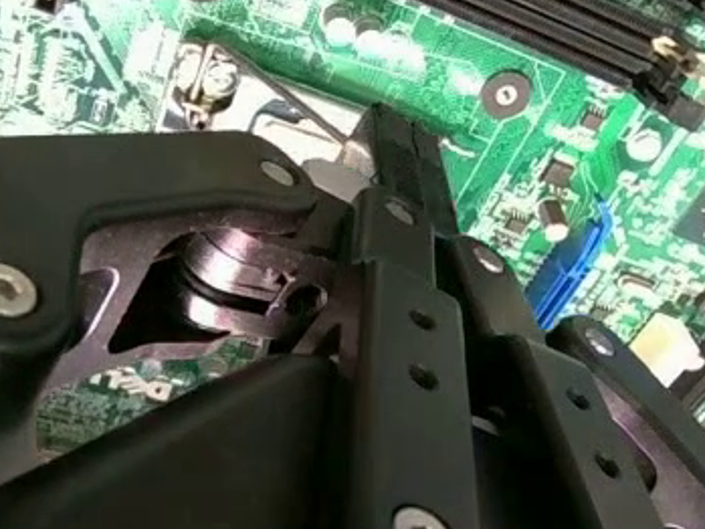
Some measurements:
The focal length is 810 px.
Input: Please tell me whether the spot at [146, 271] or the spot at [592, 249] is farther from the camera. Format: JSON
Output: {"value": "spot at [592, 249]"}
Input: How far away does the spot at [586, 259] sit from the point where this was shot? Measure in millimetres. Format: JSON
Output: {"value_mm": 206}
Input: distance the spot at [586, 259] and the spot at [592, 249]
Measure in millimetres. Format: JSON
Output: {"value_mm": 3}
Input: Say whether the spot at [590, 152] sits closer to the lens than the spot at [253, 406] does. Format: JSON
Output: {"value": false}
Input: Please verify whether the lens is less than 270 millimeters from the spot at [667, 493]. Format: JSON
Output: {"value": true}
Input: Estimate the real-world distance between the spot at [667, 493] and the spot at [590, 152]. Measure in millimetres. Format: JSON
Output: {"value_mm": 110}
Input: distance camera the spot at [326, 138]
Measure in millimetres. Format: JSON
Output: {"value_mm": 193}
